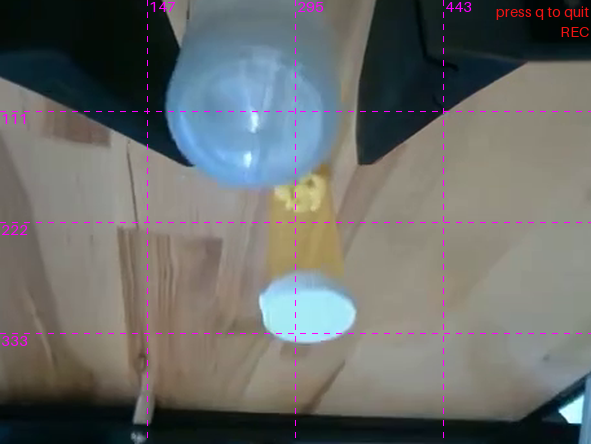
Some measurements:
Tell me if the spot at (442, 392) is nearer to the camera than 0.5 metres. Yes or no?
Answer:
Yes.
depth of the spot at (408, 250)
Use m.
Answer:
0.193
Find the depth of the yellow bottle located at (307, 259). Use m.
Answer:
0.120
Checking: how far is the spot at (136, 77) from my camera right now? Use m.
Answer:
0.075
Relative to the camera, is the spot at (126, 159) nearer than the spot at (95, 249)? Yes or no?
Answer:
Yes.
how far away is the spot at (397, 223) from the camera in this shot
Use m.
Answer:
0.180
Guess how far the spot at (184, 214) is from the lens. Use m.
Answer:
0.172
